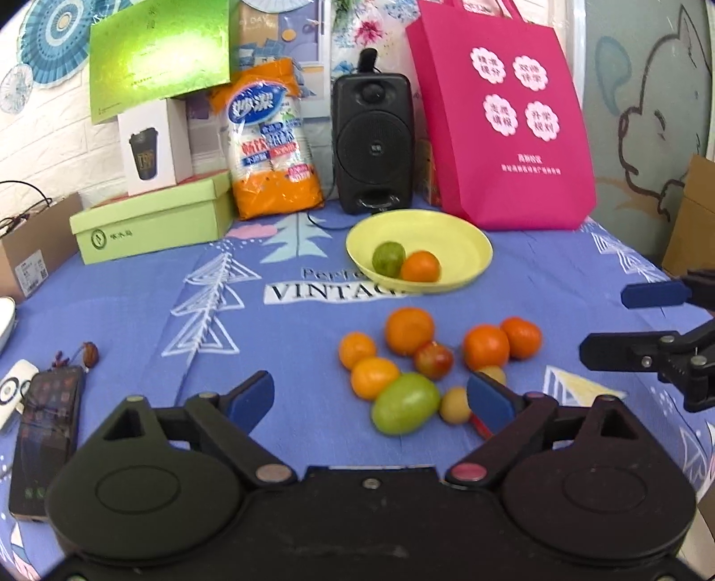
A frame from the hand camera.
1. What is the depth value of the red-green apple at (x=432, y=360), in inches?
Roughly 9.7 inches from the viewpoint.
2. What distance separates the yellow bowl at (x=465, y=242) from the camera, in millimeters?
Depth: 448 millimeters.
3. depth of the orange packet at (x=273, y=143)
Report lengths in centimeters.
Maybe 48.7 centimeters.
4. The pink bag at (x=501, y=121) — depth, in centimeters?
45.0 centimeters, roughly.
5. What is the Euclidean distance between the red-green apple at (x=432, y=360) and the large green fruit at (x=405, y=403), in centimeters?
Roughly 5.5 centimeters.
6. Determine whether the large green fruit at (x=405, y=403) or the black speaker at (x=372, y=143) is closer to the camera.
Should be the large green fruit.
